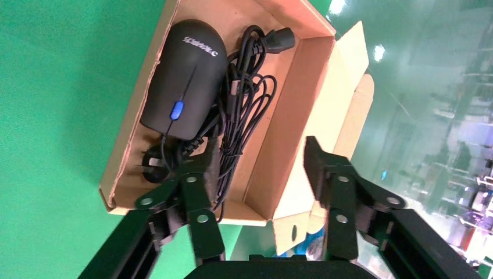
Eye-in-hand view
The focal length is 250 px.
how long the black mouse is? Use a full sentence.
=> The actual length of the black mouse is close to 104 millimetres.
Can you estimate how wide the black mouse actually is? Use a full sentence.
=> From the image, the width of the black mouse is estimated at 58 millimetres.
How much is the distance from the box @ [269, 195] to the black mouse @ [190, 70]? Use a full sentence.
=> The box @ [269, 195] and the black mouse @ [190, 70] are 187 millimetres apart.
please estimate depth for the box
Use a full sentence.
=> The scene depth at the box is 327 millimetres.
